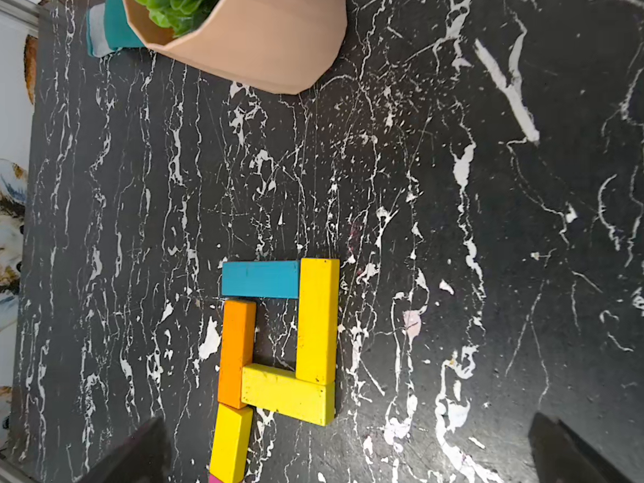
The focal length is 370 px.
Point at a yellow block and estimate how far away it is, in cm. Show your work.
Position in the image: (271, 389)
Edges: (282, 414), (293, 374)
Apparent span = sqrt((293 - 282)**2 + (414 - 374)**2) = 41 px
Physical span ~ 3.3 cm
Distance from the camera = focal length * physical span / apparent span = 370 * 3.3 / 41 = 29.8 cm
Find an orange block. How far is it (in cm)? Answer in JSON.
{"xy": [238, 311], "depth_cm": 33.6}
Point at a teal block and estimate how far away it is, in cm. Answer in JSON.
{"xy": [249, 279], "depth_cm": 33.2}
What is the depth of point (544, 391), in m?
0.224
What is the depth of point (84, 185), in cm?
52.6
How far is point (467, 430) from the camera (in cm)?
24.5
